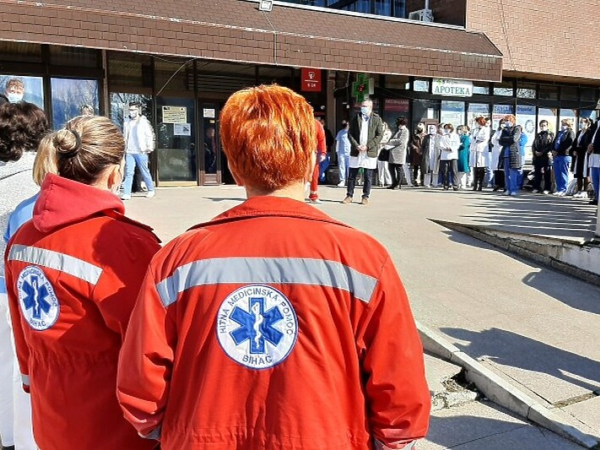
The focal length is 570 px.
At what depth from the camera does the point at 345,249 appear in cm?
146

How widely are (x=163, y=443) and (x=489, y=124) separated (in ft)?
52.1

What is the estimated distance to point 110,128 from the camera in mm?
2079

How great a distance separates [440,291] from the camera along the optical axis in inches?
230

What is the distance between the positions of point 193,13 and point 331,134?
5307 mm

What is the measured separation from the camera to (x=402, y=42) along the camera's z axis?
13.4 meters

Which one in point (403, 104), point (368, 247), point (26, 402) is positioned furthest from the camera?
point (403, 104)

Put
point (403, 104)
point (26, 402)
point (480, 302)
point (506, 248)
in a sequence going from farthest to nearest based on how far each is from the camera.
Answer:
point (403, 104)
point (506, 248)
point (480, 302)
point (26, 402)

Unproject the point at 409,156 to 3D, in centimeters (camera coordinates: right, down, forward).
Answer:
(304, -189, 1558)

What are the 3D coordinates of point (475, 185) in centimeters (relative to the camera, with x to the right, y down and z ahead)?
(441, -100, 1411)

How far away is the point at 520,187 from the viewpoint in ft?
45.4

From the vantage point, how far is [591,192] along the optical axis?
11.8 m

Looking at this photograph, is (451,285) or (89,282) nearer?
(89,282)

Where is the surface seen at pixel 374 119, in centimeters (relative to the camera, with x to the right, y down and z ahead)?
(125, -178, 949)

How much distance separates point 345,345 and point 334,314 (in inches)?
3.7

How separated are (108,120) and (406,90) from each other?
50.1 ft

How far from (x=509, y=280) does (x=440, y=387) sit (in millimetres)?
2590

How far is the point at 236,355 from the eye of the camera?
145 centimetres

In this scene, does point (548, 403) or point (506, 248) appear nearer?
point (548, 403)

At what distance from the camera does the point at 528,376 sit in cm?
434

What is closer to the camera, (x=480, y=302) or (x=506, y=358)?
(x=506, y=358)

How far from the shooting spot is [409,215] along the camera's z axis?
8.62 m

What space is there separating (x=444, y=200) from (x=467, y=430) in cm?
762
